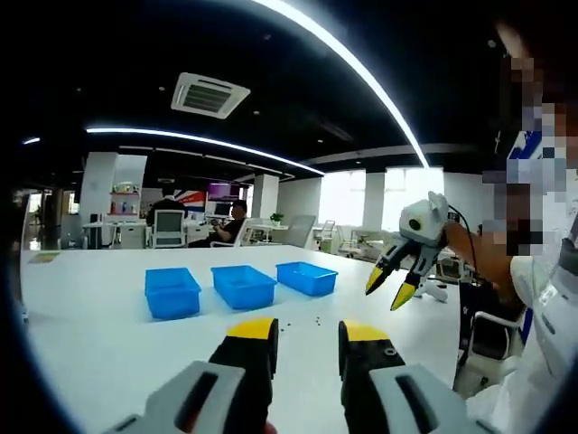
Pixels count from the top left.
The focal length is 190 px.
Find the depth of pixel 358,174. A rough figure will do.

The camera is 4.9 m from pixel 358,174.

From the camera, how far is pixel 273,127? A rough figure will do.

It's roughly 3.1 m from the lens.

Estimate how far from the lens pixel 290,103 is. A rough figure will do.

It's about 2.4 m away.

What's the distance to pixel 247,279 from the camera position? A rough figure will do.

Close to 0.5 m.

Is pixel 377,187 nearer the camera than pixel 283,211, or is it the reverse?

Pixel 377,187 is in front.

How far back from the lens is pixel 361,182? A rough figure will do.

Pixel 361,182 sits about 4.8 m away.

